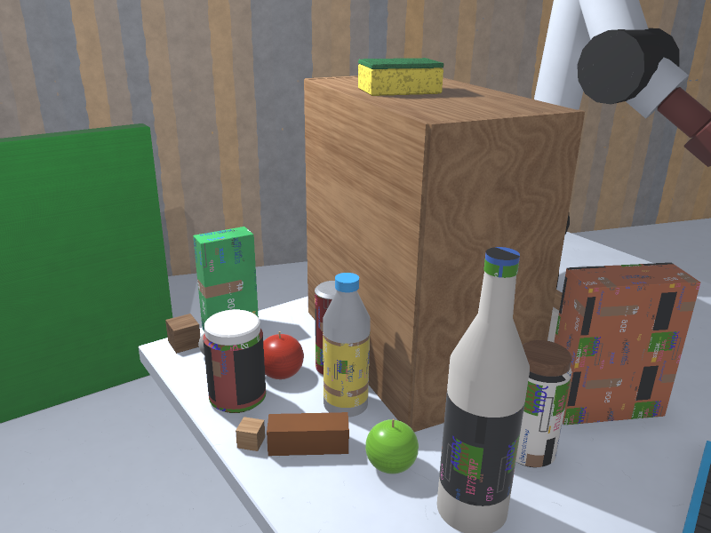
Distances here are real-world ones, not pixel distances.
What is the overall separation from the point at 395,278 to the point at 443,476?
0.233 metres

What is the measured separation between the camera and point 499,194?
2.318 feet

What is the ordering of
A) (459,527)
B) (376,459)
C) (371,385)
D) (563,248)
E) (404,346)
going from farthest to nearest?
(563,248) > (371,385) > (404,346) > (376,459) > (459,527)

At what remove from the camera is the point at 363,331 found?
0.777m

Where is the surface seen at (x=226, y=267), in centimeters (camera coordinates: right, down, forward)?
(-19.8, 0.2, 96.0)

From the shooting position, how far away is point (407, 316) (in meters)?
0.744

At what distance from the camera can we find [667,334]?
2.544 feet

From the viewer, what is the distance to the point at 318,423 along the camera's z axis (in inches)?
29.63

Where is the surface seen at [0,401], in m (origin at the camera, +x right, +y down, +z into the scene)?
(-1.222, 0.463, 2.154)

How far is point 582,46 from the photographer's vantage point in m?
0.966

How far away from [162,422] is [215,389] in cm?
153.0

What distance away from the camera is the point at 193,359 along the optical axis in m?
0.941

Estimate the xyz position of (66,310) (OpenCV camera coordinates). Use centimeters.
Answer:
(-100.7, 15.3, 217.8)

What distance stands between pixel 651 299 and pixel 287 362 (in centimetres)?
47.3

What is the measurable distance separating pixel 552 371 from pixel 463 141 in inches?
10.49

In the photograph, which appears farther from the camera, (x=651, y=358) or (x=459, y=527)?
(x=651, y=358)

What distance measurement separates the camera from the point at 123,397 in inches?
91.78

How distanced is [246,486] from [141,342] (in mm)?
1823

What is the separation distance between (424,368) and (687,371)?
1.460ft

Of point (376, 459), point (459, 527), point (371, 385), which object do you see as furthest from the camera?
point (371, 385)

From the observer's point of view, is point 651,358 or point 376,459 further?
point 651,358

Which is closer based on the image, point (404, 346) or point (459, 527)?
point (459, 527)

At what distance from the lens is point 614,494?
0.703 m
